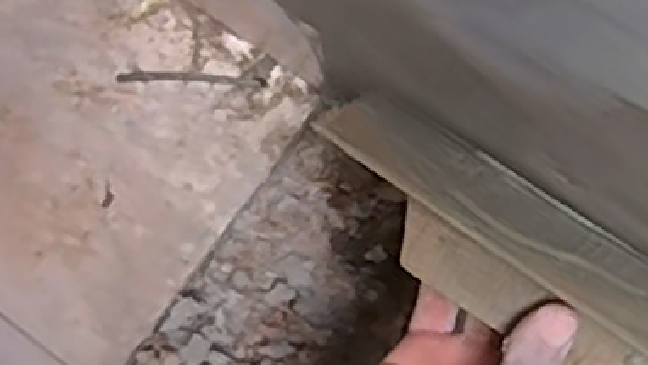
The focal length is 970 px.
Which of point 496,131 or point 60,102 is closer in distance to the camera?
point 496,131

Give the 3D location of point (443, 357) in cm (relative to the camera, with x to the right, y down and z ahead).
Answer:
(5.0, 7.3, 40.9)

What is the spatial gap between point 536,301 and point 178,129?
10.09 inches

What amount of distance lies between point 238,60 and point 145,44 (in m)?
0.055

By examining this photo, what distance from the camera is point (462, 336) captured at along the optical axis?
0.414 metres

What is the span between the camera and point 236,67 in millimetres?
561

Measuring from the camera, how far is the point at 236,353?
1.783ft

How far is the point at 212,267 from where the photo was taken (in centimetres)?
56.5

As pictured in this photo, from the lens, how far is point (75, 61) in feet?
1.866

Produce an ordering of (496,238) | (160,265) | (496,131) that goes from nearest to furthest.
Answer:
(496,238)
(496,131)
(160,265)

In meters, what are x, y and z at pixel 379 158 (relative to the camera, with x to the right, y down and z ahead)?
(0.021, -0.009, 0.375)

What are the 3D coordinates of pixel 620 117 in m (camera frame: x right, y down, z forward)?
(0.101, -0.022, 0.326)

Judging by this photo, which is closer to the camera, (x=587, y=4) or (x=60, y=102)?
(x=587, y=4)

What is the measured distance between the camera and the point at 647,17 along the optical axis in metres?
0.258

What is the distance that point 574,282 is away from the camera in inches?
14.32

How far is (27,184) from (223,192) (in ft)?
0.364

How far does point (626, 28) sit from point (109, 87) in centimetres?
36.2

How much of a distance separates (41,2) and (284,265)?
211mm

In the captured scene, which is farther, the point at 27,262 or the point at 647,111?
the point at 27,262

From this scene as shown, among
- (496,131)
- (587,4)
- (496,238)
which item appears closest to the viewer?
(587,4)

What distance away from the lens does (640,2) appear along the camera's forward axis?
0.254m

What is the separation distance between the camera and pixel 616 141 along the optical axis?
34.2cm

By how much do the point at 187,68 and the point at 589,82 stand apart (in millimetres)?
303
